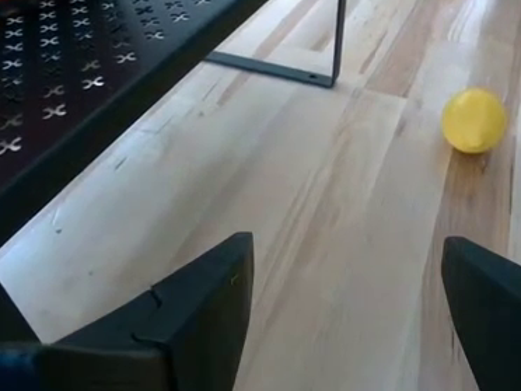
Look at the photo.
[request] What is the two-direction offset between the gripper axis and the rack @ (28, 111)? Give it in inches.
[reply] left by 3.6; up by 1.2
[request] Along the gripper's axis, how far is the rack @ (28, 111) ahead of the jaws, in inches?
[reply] 1.3
